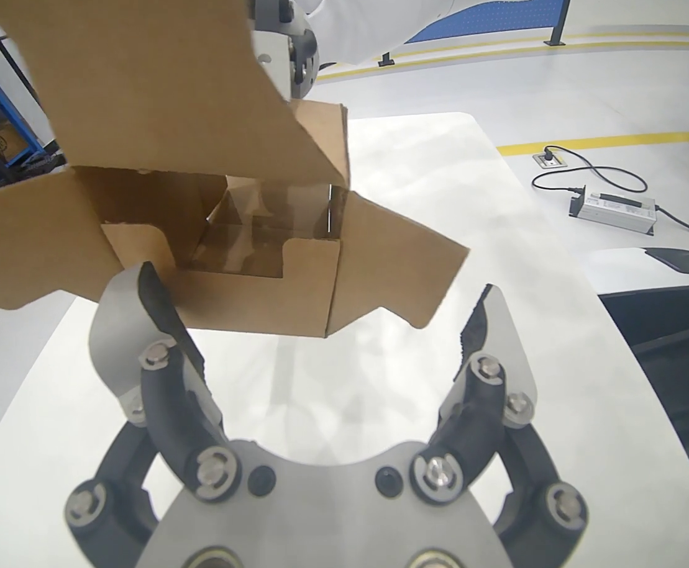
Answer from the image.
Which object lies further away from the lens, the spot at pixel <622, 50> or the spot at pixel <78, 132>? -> The spot at pixel <622, 50>.
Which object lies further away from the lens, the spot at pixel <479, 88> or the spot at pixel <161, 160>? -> The spot at pixel <479, 88>.
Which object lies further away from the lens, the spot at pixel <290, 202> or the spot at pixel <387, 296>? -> The spot at pixel <290, 202>.
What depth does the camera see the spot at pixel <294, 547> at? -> About 4.9 centimetres.
